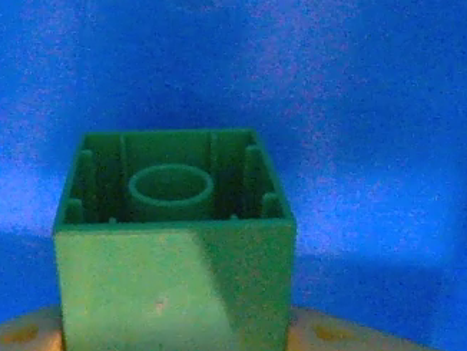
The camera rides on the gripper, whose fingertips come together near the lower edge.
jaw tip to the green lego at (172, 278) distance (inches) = 0.9
